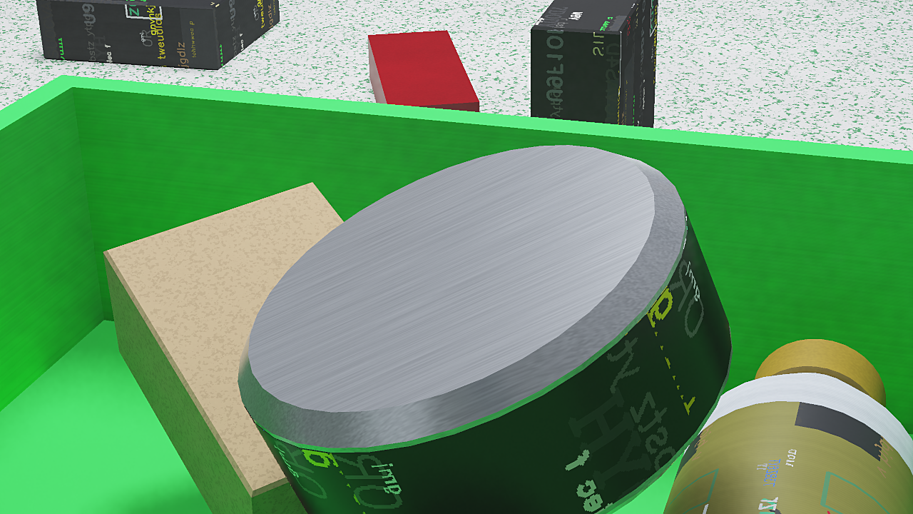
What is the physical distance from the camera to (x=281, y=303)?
278 millimetres

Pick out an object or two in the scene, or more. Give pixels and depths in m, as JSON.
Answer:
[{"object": "can", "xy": [493, 343], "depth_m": 0.239}]

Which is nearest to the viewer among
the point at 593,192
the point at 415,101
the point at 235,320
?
the point at 593,192

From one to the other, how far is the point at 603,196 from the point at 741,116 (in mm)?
347

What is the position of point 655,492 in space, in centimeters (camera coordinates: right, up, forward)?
(4.7, -5.6, 35.7)

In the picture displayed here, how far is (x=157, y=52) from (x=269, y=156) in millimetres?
283

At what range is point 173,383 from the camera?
317 mm

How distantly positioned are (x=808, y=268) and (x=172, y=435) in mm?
157

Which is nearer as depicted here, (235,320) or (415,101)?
(235,320)

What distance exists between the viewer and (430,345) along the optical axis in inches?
9.66

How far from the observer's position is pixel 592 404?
0.769ft

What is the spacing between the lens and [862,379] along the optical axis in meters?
0.33

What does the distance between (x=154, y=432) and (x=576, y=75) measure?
17.3 cm

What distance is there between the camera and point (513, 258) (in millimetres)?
258

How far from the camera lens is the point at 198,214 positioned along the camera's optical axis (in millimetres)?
417

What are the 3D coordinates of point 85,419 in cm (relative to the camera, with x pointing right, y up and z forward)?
(-9.7, -4.2, 39.3)

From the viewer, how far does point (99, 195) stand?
0.42 metres

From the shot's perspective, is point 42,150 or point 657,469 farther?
point 42,150
